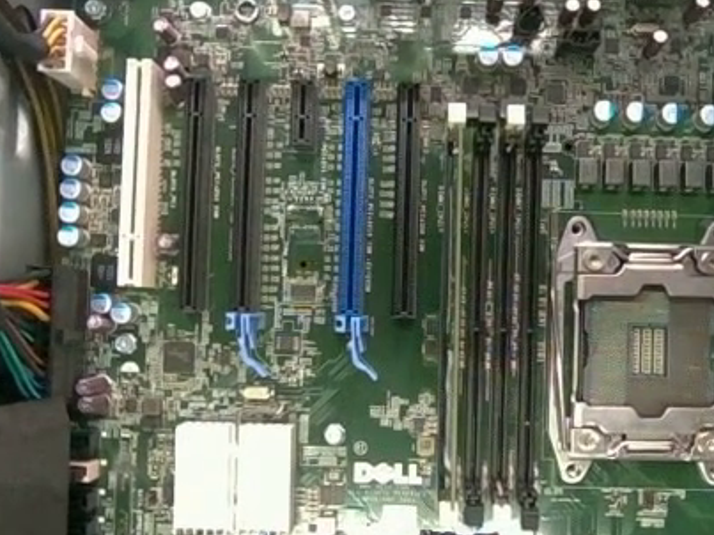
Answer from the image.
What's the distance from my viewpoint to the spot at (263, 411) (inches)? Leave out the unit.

10.8

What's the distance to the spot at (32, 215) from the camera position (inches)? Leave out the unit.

11.1

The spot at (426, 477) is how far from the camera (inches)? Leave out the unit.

10.5

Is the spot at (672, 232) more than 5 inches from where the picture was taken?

yep

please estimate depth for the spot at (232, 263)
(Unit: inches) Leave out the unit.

11.0

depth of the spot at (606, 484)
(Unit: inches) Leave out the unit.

10.2

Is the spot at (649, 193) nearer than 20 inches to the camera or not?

yep

